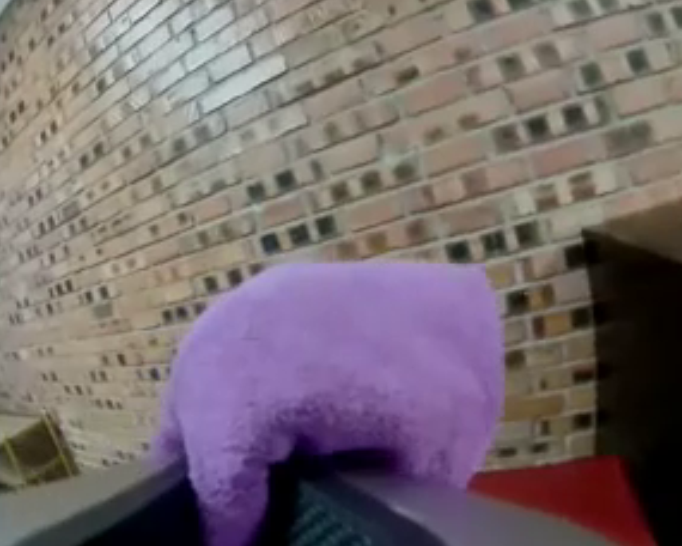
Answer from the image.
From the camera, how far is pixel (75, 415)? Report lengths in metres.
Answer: 1.237
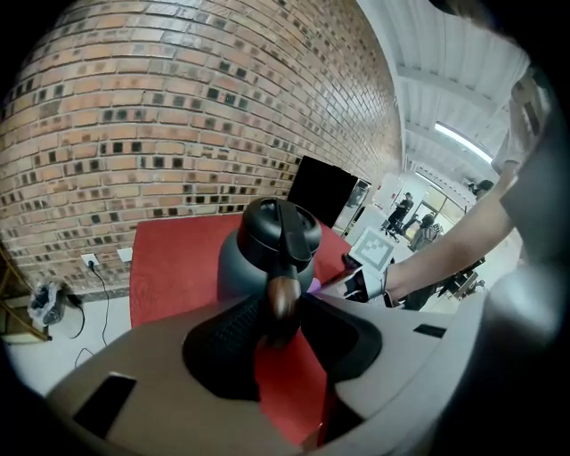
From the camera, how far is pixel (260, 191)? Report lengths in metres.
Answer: 0.838
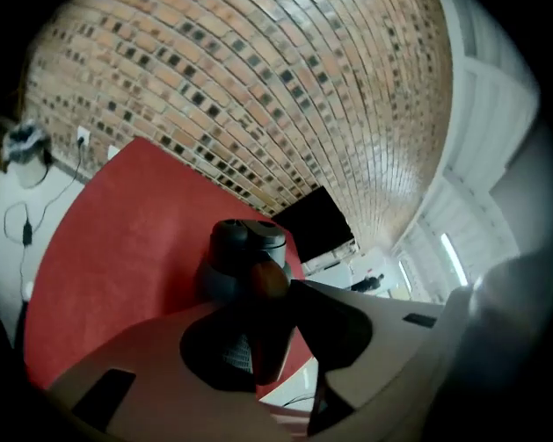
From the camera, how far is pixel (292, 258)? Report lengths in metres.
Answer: 0.641
